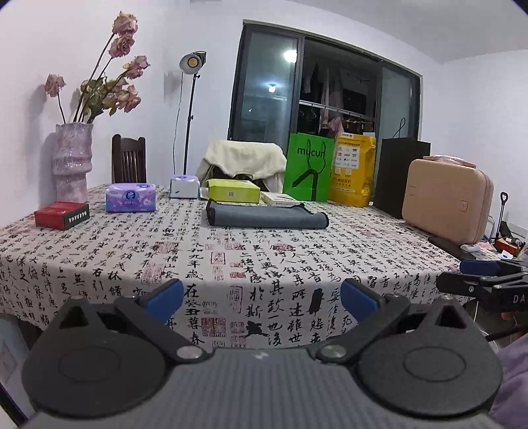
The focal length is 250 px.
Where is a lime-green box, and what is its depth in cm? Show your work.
Pixel: (222, 189)
Endpoints: (208, 189), (259, 192)
Apparent size = sqrt((259 - 208)^2 + (192 - 189)^2) = 51 px
Physical size ≈ 16.7 cm
Distance from the camera = focal length * physical size / apparent size = 250 * 16.7 / 51 = 81.9 cm
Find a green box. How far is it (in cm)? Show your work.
Pixel: (310, 154)
Endpoints: (286, 165), (331, 170)
Apparent size = sqrt((331 - 286)^2 + (170 - 165)^2) = 45 px
Physical size ≈ 18.4 cm
Distance from the camera = focal length * physical size / apparent size = 250 * 18.4 / 45 = 102.2 cm
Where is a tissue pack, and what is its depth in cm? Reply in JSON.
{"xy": [123, 197], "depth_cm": 53.7}
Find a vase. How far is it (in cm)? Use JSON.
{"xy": [72, 154], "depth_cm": 50.6}
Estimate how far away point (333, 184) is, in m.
1.025
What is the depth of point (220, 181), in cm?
87.7
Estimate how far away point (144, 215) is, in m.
0.549
